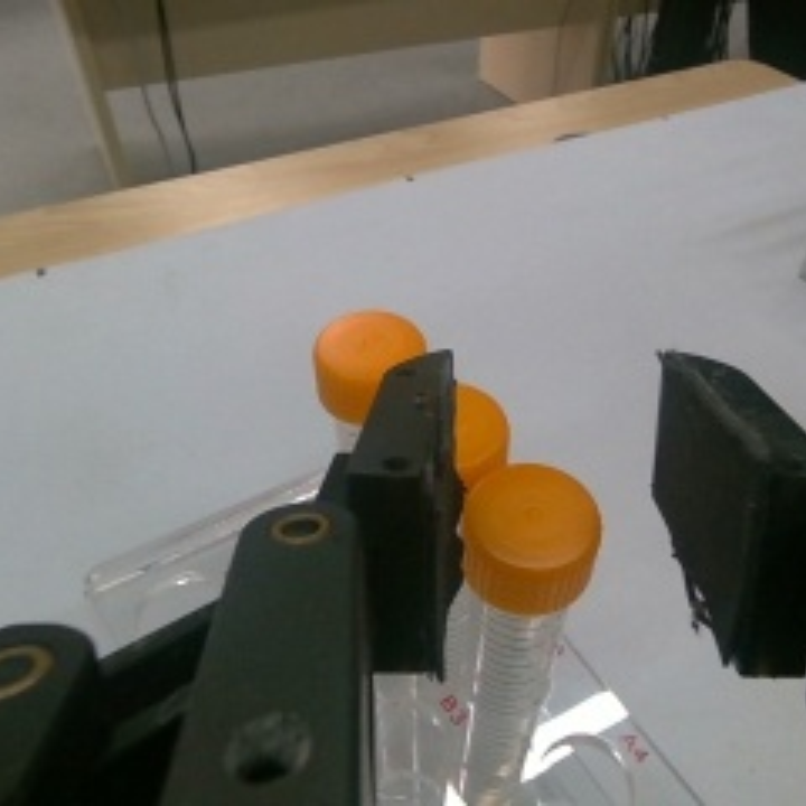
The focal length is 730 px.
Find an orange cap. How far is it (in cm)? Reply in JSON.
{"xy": [528, 512], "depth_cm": 10.7}
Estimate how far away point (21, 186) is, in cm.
172.3
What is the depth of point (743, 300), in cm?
35.7
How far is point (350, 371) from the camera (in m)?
0.129
